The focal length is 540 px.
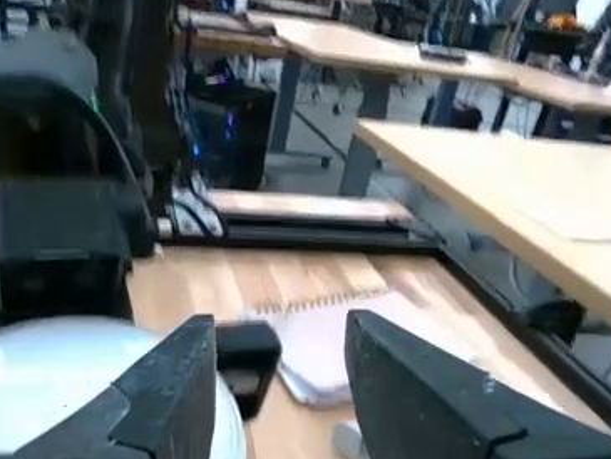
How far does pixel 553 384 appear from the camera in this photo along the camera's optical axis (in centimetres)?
49.9

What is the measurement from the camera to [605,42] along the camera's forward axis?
317.2 centimetres

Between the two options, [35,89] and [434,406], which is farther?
[35,89]

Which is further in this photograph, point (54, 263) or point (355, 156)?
point (355, 156)

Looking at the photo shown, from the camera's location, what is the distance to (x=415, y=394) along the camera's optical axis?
7.6 cm

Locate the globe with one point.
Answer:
[27,391]

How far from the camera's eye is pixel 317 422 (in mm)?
388

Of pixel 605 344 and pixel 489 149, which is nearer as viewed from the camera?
pixel 605 344

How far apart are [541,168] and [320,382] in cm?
74.0

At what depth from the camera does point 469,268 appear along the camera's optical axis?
654 mm

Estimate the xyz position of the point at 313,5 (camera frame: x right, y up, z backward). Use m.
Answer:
(0.043, 1.598, -3.984)

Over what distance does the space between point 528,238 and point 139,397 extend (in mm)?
666

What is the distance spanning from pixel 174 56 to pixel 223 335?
350 mm

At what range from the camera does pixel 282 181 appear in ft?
9.459

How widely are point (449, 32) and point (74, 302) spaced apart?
4271mm

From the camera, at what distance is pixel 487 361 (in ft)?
1.686

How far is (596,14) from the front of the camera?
11.086 feet

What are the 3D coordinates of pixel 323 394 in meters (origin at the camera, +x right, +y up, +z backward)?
(0.012, -0.122, -0.402)
